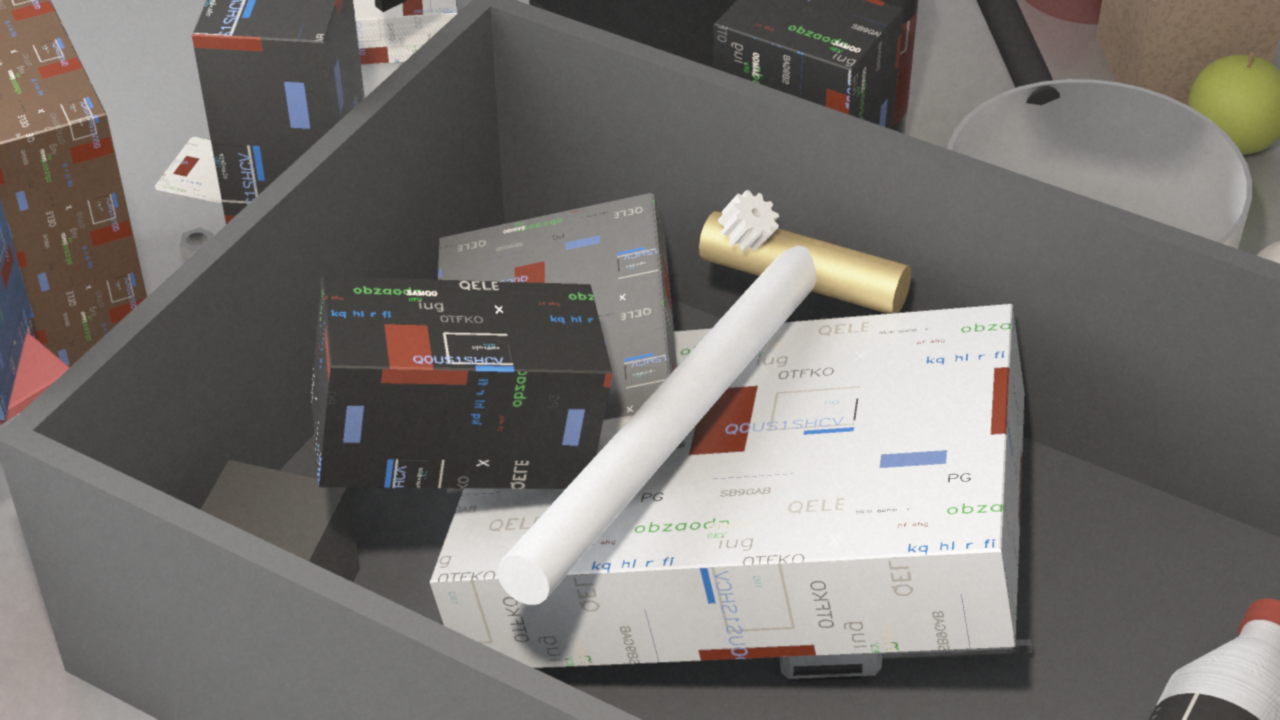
> Can you tell how far the gear @ (748, 221) is from the camera (inches)?
Roughly 44.6 inches.
> Please tell me the depth of the box @ (457, 383) as seen from the camera. Give it in inches.
Somewhere near 38.3 inches.
> Judging from the image, how far is the hammer @ (695, 390) from the box @ (457, 383) (inches)?
They're about 4.9 inches apart.
